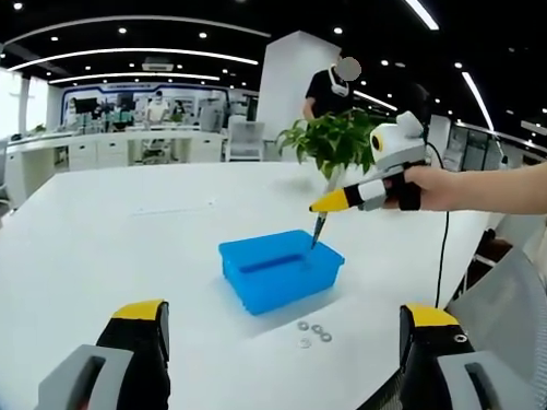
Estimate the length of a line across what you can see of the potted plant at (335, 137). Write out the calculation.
Actual size ≈ 22.4 cm
Edges: (331, 114), (342, 173)
Apparent size = sqrt((342 - 331)^2 + (173 - 114)^2) = 60 px
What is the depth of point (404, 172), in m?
0.28
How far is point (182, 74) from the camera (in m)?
4.60
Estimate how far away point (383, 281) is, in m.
0.38
